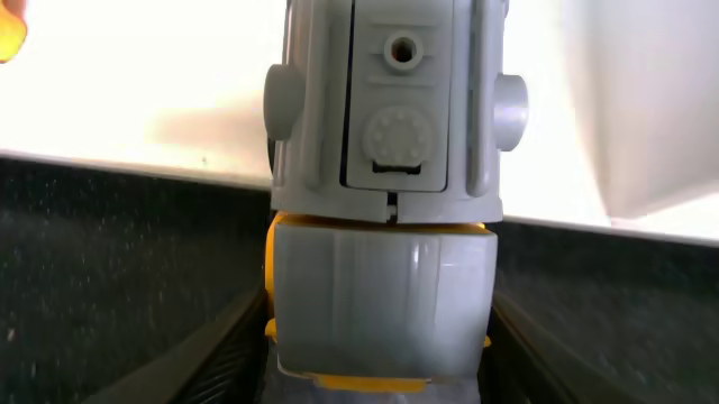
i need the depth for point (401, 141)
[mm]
64 mm
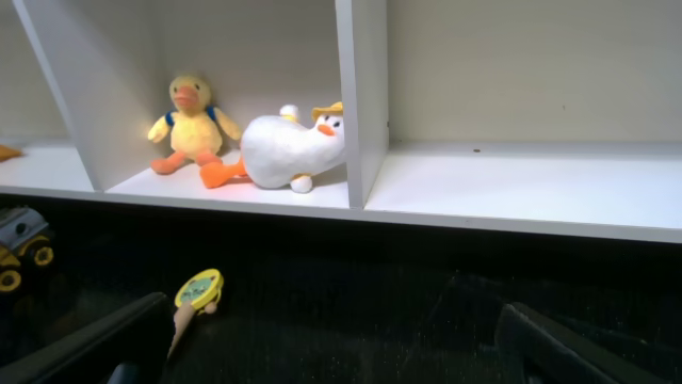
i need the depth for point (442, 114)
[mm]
456 mm
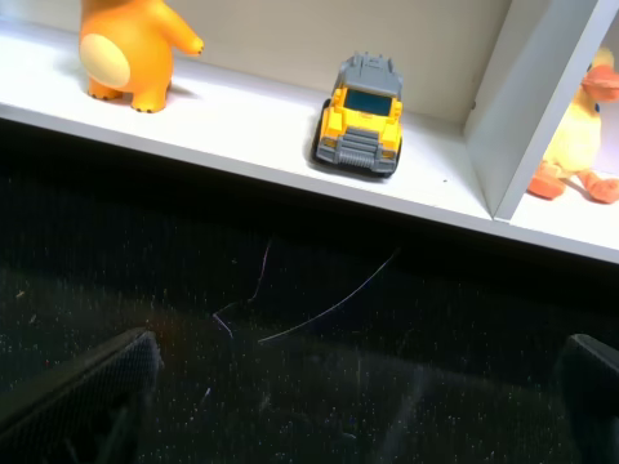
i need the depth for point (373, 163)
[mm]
289 mm
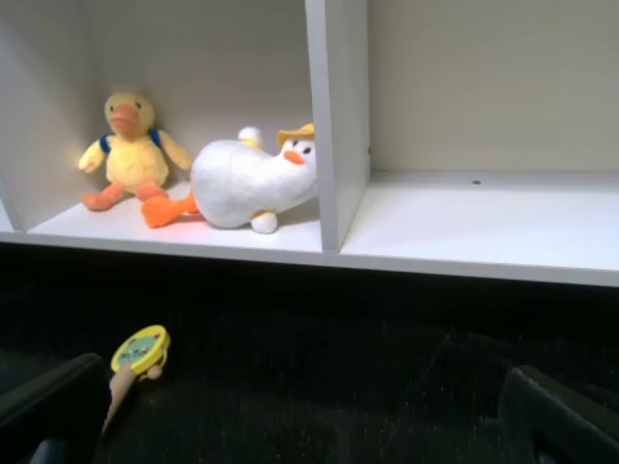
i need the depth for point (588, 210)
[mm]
356 mm
